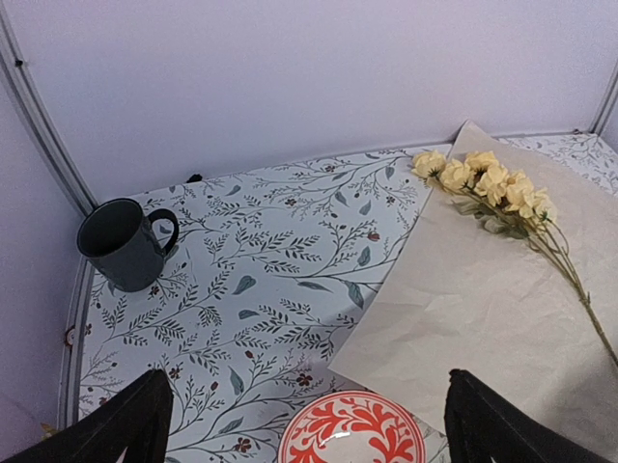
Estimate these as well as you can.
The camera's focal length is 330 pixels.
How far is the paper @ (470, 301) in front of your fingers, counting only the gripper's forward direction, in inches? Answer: about 8.3in
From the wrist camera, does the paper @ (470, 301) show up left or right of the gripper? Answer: right
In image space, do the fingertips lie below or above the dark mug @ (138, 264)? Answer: below
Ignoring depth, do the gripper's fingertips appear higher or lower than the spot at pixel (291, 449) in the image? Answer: higher
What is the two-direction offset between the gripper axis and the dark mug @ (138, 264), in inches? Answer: left 7.7in / down 4.0in
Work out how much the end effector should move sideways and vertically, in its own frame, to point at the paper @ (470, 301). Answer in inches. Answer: right 7.5in / down 5.5in
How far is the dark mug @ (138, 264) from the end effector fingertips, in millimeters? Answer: about 319mm
